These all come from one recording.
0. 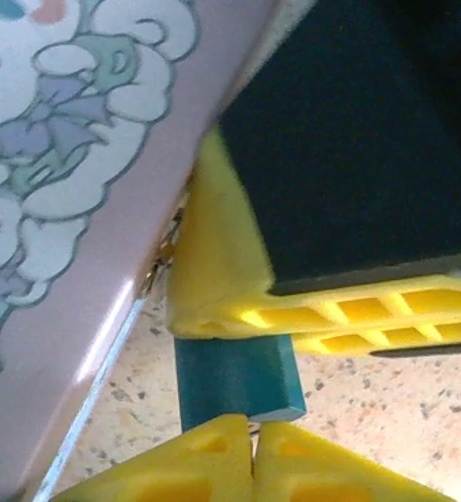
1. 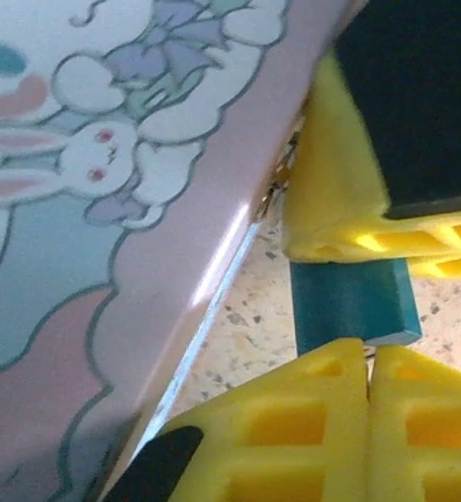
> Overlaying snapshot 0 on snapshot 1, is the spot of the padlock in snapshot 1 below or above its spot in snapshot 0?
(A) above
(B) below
A
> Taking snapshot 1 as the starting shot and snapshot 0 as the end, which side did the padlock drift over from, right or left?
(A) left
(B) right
B
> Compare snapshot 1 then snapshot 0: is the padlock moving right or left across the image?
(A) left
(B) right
A
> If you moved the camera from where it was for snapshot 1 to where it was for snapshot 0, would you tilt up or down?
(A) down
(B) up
B
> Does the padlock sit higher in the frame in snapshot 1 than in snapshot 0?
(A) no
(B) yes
B
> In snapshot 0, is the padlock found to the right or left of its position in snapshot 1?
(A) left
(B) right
A
